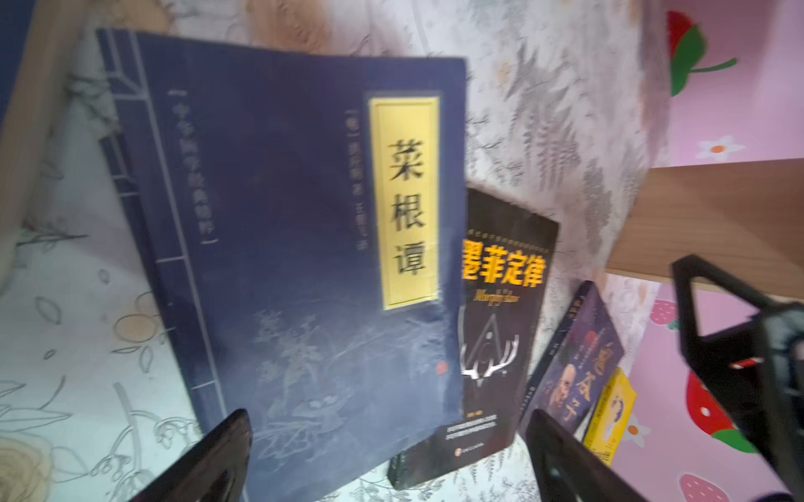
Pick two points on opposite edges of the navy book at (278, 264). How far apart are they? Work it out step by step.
Physical span ≈ 13.9 cm
Edge pixels: (144, 267), (462, 260)
Span in pixels = √((462 − 144)² + (267 − 260)²) = 318 px
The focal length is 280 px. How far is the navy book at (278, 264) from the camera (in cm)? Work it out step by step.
Depth = focal length × physical span ÷ span in pixels = 280 × 13.9 ÷ 318 = 12.2 cm
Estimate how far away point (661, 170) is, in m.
0.461
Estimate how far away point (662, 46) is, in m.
0.411
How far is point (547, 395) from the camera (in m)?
0.337
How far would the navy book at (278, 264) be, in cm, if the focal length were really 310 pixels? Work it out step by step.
Depth = focal length × physical span ÷ span in pixels = 310 × 13.9 ÷ 318 = 13.6 cm
